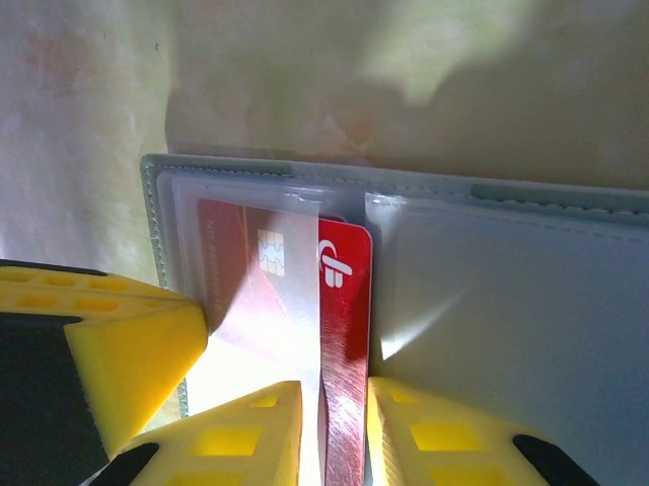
1. What is the forward (approach-axis) distance from the jaw tips to the red card at 344,273? Reply in plain English.
Only counting the approach direction, the red card at 344,273 is forward of the fingertip plane by 0.3 inches.
2. Is the red card at 344,273 within 2 inches of the gripper's line of approach? Reply YES or NO.
YES
